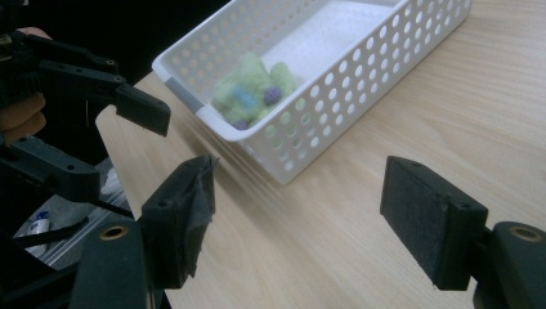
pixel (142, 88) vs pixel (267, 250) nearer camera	Pixel (267, 250)
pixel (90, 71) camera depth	7.5 inches
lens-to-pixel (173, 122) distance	14.9 inches
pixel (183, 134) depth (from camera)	13.9 inches
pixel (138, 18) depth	39.6 inches
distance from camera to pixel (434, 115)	9.2 inches
